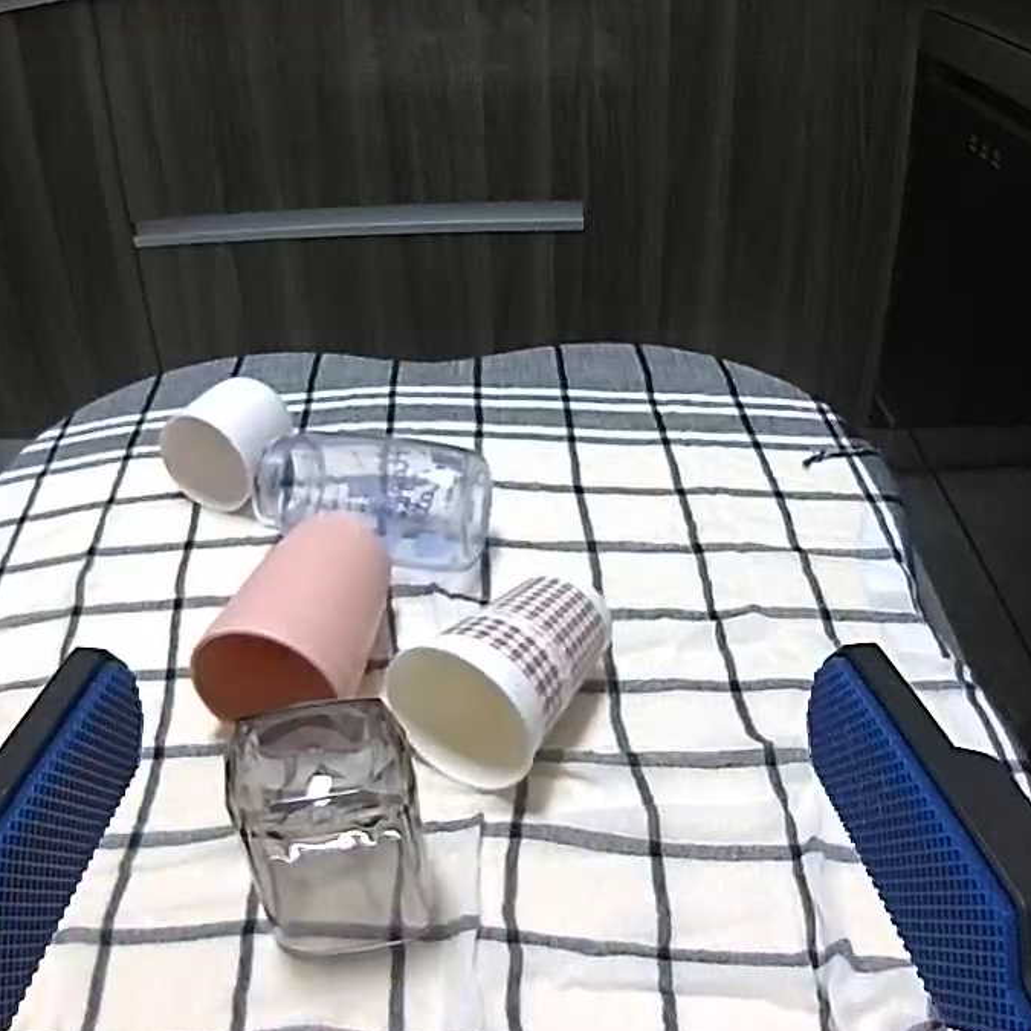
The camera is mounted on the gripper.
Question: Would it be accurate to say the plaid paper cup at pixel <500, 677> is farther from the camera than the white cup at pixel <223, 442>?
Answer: No

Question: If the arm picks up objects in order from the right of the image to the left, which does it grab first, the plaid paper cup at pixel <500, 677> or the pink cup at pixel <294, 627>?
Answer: The plaid paper cup

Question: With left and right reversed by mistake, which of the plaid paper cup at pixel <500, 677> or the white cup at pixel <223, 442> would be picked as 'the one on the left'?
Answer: The plaid paper cup

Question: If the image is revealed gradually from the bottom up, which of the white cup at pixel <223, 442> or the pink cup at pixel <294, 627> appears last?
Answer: The white cup

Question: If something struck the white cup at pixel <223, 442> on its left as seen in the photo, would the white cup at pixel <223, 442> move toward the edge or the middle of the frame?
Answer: The middle

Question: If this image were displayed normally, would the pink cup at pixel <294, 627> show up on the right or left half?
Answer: Left

